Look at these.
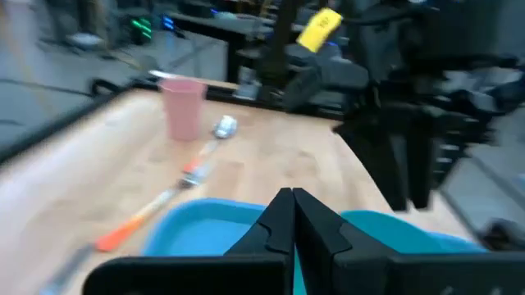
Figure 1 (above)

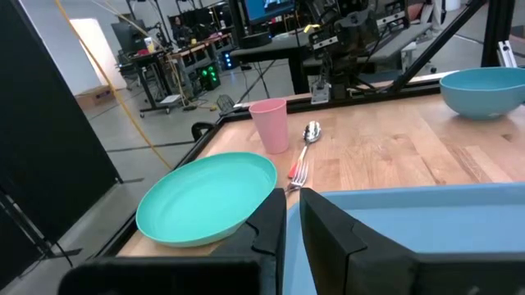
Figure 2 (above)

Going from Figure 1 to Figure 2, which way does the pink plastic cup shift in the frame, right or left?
right
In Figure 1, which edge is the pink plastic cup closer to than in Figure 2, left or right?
left
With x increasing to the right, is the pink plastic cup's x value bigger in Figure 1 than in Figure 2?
no
